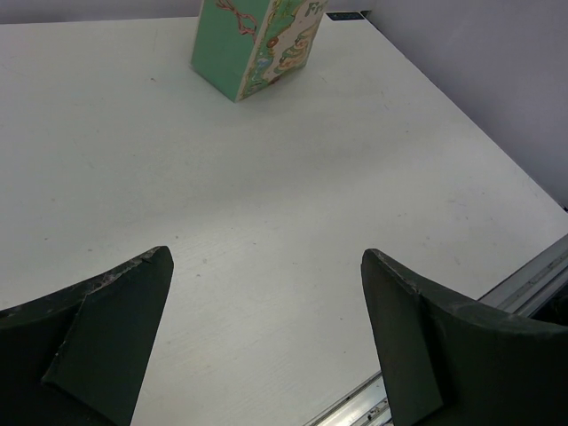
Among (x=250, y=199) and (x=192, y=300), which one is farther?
(x=250, y=199)

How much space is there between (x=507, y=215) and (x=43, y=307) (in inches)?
27.06

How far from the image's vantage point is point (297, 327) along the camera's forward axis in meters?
0.396

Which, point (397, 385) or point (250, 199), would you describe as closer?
point (397, 385)

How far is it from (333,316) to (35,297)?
1.048 ft

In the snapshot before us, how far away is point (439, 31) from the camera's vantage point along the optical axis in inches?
31.33

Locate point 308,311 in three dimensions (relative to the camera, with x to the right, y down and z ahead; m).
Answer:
(0.037, 0.111, 0.411)

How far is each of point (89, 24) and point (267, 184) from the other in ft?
1.411

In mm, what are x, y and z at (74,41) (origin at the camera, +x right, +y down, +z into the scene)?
(-330, -285, 560)

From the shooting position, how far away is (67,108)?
1.585 feet

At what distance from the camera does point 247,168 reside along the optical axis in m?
0.507

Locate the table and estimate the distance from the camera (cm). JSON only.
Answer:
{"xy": [264, 257], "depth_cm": 43.5}

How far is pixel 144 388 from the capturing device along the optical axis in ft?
1.072

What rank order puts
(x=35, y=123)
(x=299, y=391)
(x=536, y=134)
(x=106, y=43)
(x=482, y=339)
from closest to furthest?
(x=482, y=339), (x=299, y=391), (x=35, y=123), (x=106, y=43), (x=536, y=134)

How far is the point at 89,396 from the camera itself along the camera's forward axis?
88 mm

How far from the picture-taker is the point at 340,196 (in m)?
0.522

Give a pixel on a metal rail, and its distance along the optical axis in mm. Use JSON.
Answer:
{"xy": [524, 284], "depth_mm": 520}

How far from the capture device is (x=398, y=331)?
10.5 cm

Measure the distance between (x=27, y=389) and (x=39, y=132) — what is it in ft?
1.593
